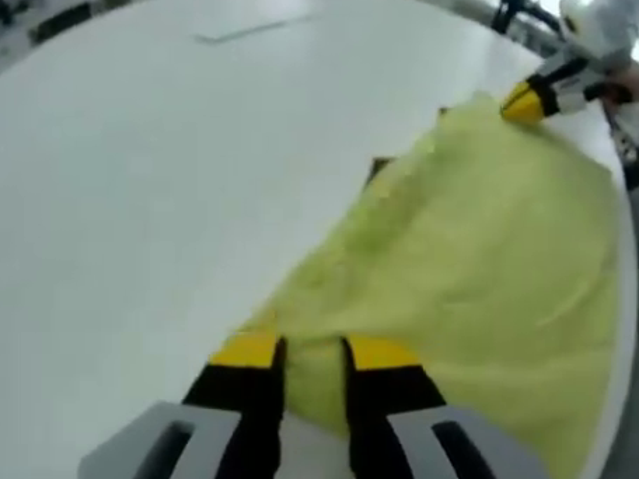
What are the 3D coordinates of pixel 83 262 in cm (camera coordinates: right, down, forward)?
(-13.8, 1.7, 13.5)

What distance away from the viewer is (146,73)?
0.846 ft

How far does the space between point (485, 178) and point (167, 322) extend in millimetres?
227

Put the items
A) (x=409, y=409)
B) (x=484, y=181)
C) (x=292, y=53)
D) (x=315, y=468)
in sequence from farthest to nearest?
(x=292, y=53), (x=484, y=181), (x=315, y=468), (x=409, y=409)

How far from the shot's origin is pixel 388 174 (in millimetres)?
185

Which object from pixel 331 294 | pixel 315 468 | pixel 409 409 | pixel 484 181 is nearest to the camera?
pixel 409 409

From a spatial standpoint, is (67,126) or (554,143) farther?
(554,143)

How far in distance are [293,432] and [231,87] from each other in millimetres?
270

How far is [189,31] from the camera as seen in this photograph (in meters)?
0.339

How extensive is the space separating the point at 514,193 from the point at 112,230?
0.918 ft

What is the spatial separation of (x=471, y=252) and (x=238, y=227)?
13.4cm

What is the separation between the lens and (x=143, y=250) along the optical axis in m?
0.146

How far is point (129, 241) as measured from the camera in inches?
5.79

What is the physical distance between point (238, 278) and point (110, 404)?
95mm

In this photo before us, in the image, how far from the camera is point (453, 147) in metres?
0.215

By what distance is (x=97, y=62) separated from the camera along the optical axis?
0.284m

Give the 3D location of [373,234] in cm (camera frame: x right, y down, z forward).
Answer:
(2.9, -0.2, 16.0)

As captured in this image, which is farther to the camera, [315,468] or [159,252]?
[159,252]

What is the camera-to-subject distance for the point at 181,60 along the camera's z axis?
0.275 meters

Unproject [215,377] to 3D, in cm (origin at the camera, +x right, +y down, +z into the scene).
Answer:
(-3.2, 4.4, 8.2)

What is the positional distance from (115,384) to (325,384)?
0.099 meters

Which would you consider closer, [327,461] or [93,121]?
[327,461]

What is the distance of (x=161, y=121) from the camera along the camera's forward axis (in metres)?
0.209
